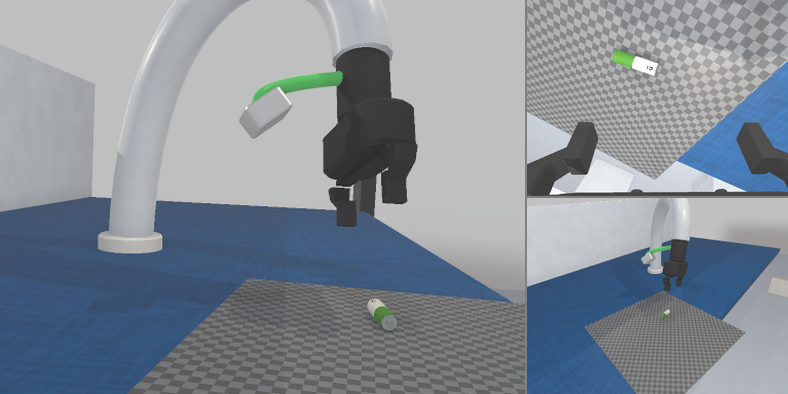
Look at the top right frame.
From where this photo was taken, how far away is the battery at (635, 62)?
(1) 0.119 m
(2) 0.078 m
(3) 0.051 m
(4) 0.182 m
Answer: (4) 0.182 m
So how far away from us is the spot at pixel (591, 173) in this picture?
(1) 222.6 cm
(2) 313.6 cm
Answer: (1) 222.6 cm
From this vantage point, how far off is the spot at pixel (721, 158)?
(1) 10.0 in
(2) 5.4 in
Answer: (1) 10.0 in
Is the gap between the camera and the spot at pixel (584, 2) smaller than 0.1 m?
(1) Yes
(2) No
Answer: (2) No
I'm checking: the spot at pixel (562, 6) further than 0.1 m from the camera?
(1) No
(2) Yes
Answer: (2) Yes
